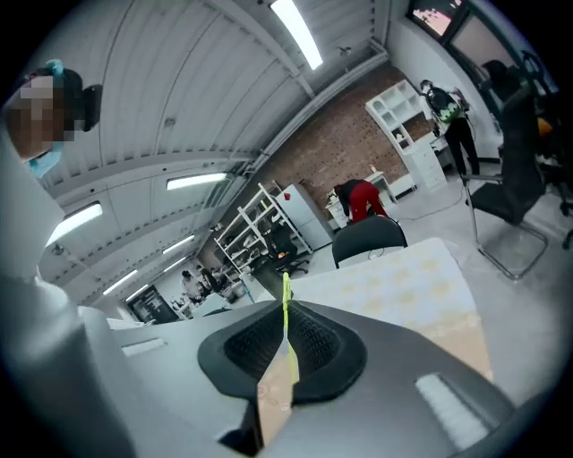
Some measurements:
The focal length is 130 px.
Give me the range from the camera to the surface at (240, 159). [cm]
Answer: 266.1cm.
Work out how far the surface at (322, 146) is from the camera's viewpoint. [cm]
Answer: 252.4cm.
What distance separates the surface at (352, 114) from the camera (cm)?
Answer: 201.0cm.
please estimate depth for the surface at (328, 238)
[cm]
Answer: 277.7cm.
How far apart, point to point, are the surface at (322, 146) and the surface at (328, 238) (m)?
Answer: 1.957m.
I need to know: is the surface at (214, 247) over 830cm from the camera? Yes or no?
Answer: No.
